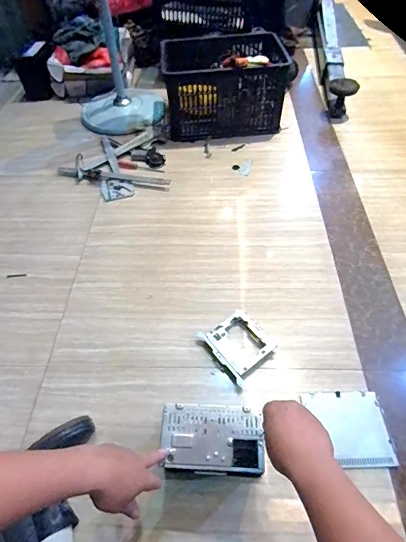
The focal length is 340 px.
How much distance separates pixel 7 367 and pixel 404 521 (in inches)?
37.52

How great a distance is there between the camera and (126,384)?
33.45 inches

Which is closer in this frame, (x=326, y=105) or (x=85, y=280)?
(x=85, y=280)

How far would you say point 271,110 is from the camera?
1.494 metres

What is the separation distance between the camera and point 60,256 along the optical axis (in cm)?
111.1

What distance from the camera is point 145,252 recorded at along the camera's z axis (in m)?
1.115

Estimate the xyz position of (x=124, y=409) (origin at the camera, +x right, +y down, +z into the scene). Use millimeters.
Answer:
(-188, 330, 818)

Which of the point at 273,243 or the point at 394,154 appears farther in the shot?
the point at 394,154

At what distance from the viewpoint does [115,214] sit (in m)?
1.239

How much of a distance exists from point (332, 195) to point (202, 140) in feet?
2.067

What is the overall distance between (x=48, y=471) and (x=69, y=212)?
3.349ft

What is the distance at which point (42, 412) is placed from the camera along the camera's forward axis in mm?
820

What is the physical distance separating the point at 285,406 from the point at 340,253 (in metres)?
0.759

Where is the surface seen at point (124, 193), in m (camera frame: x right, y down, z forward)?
(-0.304, -0.299, 1.318)

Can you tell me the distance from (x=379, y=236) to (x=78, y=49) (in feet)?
5.967

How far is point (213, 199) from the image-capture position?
128.7 centimetres

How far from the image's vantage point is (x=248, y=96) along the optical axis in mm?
1448

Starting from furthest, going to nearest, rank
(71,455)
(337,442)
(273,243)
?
(273,243) → (337,442) → (71,455)

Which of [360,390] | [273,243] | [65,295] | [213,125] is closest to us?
[360,390]

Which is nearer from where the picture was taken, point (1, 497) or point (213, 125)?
point (1, 497)

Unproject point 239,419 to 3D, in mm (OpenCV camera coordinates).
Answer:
(65, 261, 603)

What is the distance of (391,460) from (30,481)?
704 mm

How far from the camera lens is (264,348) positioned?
0.860 metres
